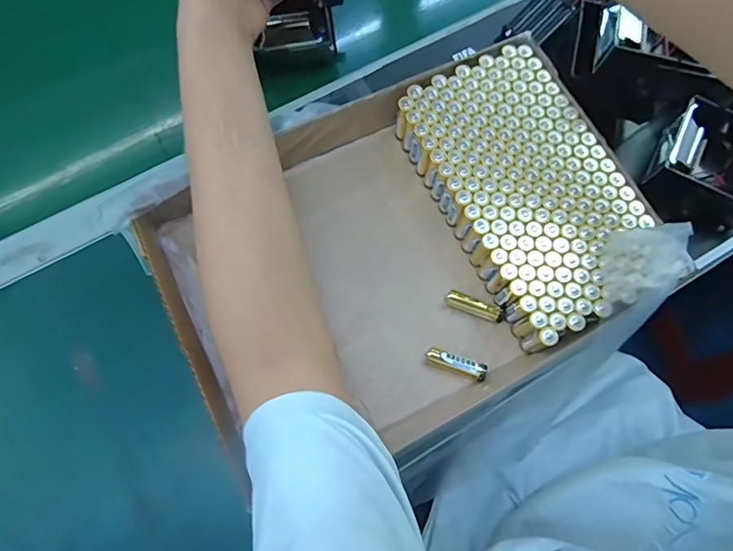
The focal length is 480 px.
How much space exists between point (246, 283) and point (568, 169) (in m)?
0.277

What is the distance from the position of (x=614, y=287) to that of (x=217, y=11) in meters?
0.355

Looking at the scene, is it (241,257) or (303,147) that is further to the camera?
(303,147)

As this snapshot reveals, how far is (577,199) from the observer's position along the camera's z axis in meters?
0.392

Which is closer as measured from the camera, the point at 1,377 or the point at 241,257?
the point at 241,257

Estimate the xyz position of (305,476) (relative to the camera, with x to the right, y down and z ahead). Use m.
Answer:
(-0.032, 0.107, 0.256)

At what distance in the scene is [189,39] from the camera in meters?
0.330

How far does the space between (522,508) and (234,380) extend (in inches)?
10.59

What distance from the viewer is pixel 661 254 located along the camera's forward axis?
14.76 inches

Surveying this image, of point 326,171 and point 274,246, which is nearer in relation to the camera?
point 274,246

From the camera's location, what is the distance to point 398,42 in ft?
3.146

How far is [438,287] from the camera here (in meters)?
0.413

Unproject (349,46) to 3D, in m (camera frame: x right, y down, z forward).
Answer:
(-0.034, -0.465, 0.977)

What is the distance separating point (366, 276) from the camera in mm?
414

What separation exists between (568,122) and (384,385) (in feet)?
0.895

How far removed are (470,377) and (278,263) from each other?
0.179 metres

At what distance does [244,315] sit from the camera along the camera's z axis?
323 mm

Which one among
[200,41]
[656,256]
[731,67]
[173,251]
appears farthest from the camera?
[173,251]

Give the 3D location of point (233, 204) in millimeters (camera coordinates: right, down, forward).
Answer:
(-91, -49, 329)

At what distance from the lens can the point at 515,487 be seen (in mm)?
420

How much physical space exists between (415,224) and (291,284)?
0.450 ft

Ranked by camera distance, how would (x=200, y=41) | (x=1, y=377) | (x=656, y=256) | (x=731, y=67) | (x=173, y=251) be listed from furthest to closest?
(x=1, y=377) > (x=173, y=251) > (x=656, y=256) > (x=200, y=41) > (x=731, y=67)

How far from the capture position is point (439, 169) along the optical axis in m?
0.399
